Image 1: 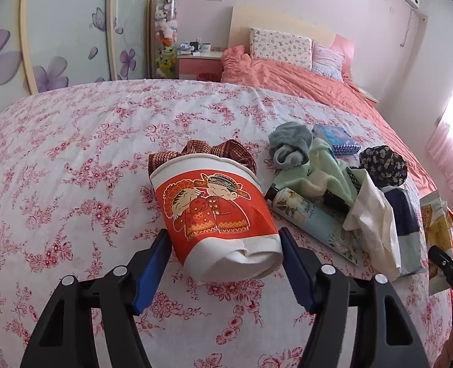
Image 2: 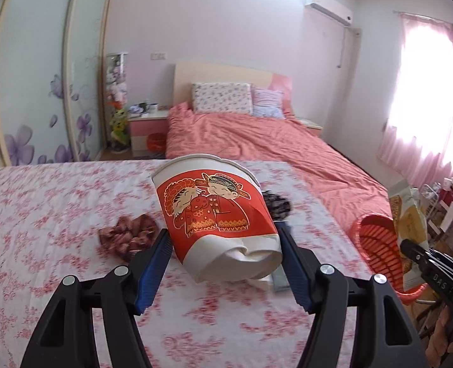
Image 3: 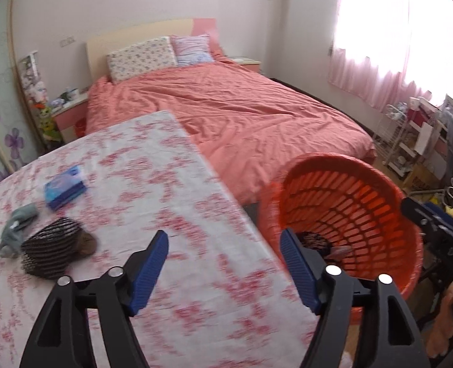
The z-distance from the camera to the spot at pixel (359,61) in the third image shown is 152.3 cm.
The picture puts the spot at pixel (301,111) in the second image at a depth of 261.7 cm.
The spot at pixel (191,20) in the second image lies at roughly 160.3 cm from the camera.
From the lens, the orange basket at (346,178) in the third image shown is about 32.6 cm away.
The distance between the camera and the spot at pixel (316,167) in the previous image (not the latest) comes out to 120.7 cm.
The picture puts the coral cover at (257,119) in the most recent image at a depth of 91.4 cm.
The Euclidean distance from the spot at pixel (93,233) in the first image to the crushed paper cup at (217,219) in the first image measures 11.8 cm.
